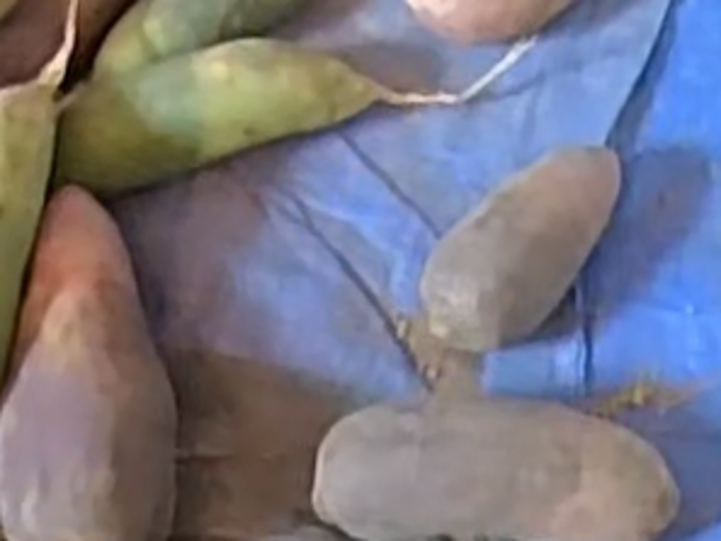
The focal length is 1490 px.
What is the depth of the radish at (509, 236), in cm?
73.2
